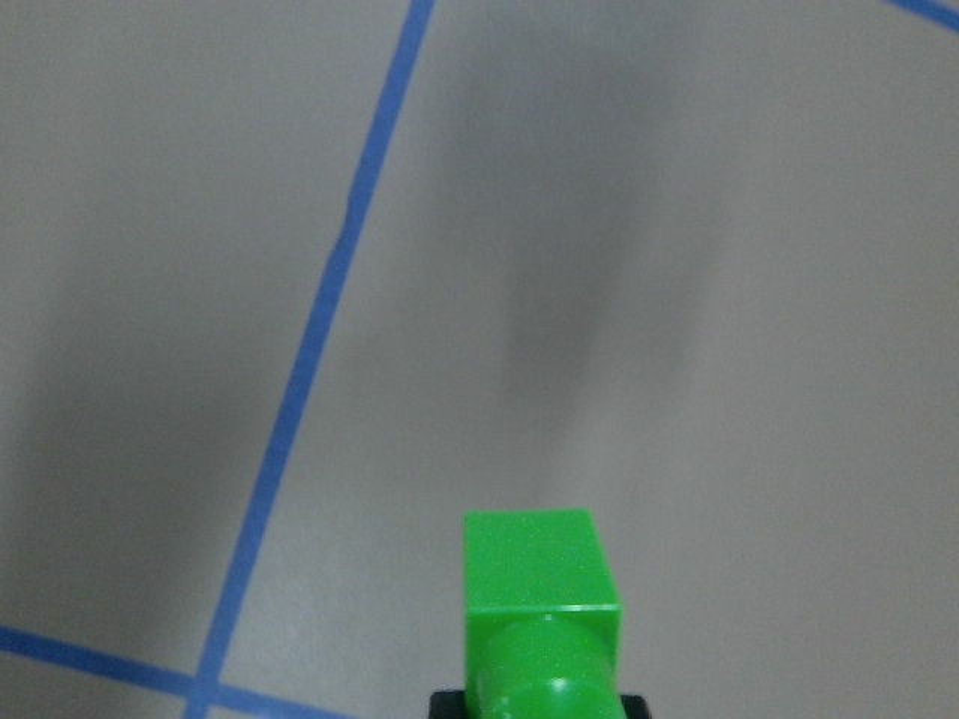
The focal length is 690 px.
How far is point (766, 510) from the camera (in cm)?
32.9
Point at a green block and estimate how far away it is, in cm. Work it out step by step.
Position in the image: (544, 610)
Opposite edges: (467, 615), (620, 613)
Span in pixels = √((620 - 467)² + (615 - 613)²) = 153 px
Real span ≈ 2.8 cm
Depth = focal length · real span / span in pixels = 690 · 2.8 / 153 = 12.6 cm
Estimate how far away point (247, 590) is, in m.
0.299
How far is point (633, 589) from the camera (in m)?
0.321
